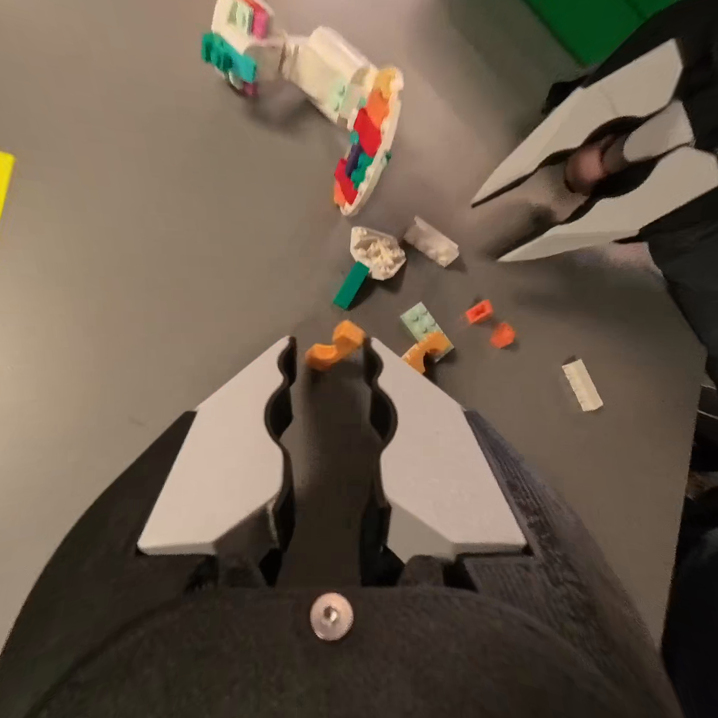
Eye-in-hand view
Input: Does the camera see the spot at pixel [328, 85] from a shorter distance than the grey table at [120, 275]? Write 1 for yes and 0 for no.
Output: 0
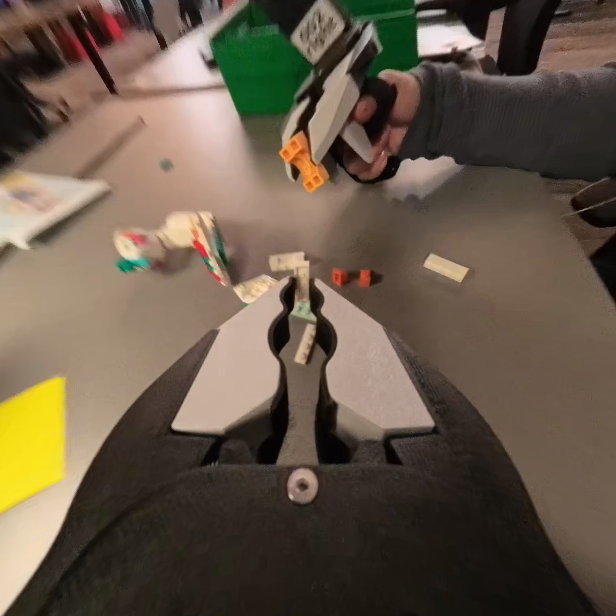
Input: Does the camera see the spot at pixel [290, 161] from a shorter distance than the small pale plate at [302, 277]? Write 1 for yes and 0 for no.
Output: 0
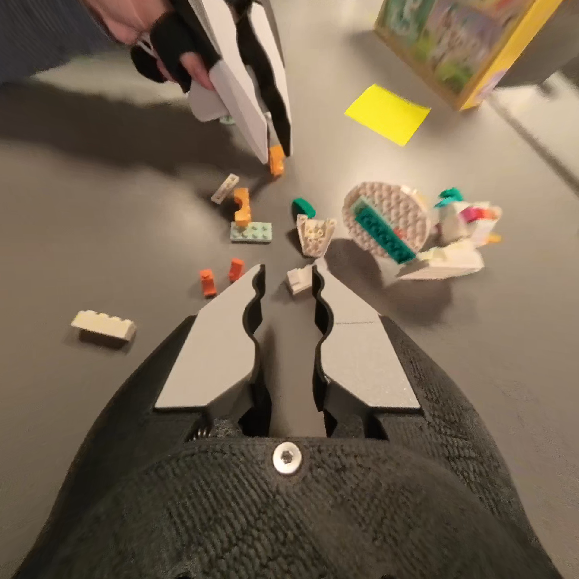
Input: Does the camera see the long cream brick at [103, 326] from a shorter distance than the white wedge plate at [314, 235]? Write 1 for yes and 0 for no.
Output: 1
